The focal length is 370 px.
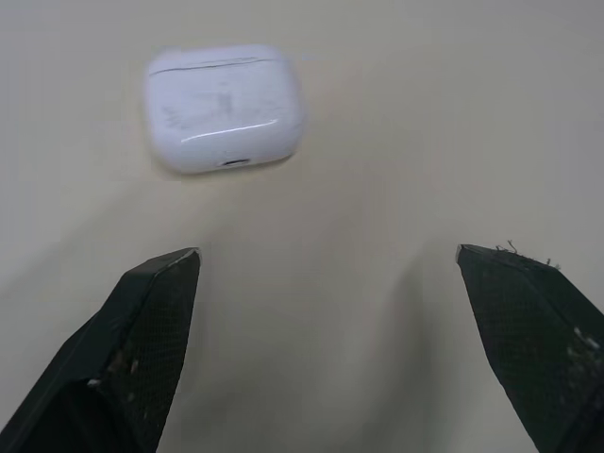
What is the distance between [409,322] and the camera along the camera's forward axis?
11.8cm

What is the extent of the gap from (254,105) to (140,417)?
0.092m

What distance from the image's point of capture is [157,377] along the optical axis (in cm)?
6.9

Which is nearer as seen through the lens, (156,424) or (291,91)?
(156,424)

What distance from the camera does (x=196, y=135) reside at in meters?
0.113

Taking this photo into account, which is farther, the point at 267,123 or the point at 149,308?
the point at 267,123

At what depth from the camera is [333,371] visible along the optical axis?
0.108 m

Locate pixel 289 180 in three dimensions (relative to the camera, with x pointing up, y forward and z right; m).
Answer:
(0.017, 0.131, -0.005)

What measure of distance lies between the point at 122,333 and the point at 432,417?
90 millimetres

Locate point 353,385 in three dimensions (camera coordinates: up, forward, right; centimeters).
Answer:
(-4.6, 10.8, 1.5)

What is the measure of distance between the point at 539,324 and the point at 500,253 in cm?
2.2

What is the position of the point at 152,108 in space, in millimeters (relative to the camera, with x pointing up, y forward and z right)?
(38, 116, -47)

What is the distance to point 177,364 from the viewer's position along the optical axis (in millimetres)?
80

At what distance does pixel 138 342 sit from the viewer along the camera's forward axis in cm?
6.3

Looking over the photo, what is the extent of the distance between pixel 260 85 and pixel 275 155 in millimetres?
23

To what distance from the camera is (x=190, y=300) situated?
9.2cm

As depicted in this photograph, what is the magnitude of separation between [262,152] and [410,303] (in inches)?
2.70

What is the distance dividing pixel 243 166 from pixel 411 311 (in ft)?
0.246

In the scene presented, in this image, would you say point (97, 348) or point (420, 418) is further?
point (420, 418)

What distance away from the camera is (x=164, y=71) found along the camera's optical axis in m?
0.121

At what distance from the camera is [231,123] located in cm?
11.6
